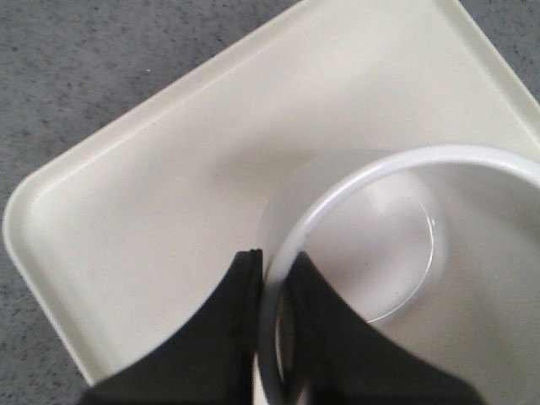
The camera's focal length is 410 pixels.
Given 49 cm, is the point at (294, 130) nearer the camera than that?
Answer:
yep
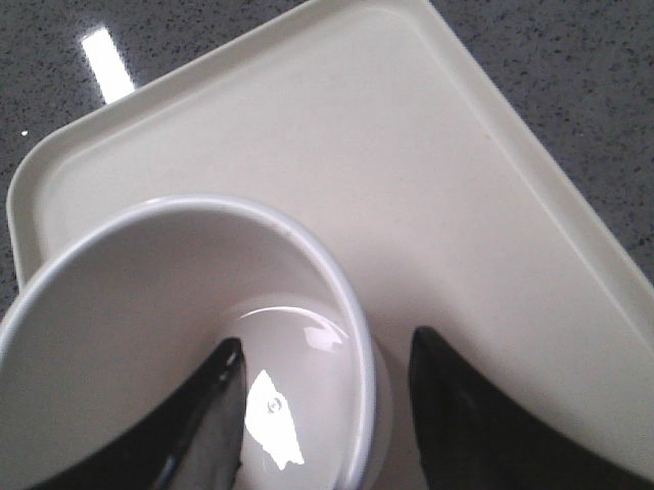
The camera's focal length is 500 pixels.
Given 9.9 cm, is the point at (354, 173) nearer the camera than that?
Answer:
nope
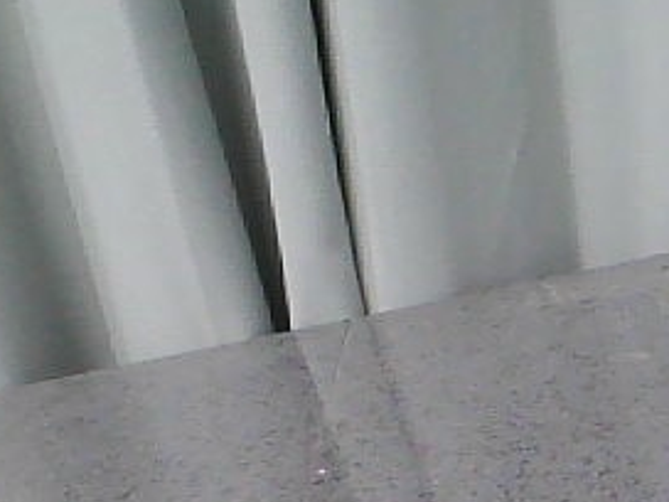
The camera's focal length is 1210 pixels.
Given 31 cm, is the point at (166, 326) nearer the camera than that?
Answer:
nope
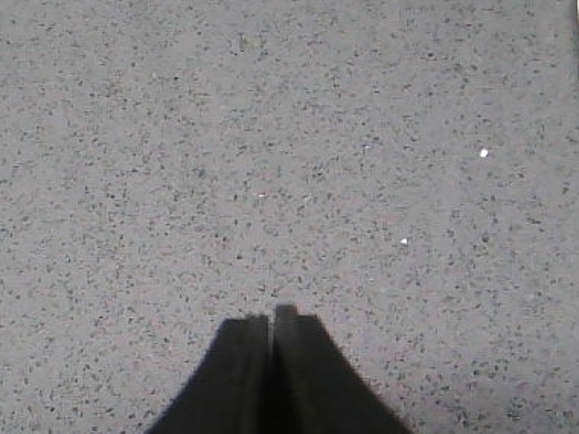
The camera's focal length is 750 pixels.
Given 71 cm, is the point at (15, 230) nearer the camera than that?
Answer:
yep
